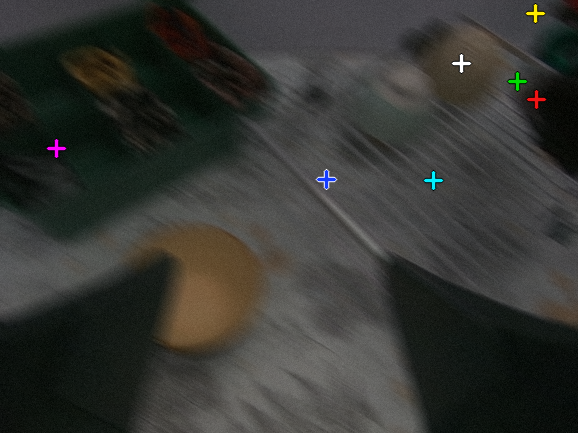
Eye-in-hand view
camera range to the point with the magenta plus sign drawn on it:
14.4 in
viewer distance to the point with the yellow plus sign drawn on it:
24.9 in
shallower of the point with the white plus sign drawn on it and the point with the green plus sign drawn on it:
the point with the white plus sign drawn on it
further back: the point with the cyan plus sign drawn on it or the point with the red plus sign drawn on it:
the point with the cyan plus sign drawn on it
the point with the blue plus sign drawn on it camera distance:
18.3 in
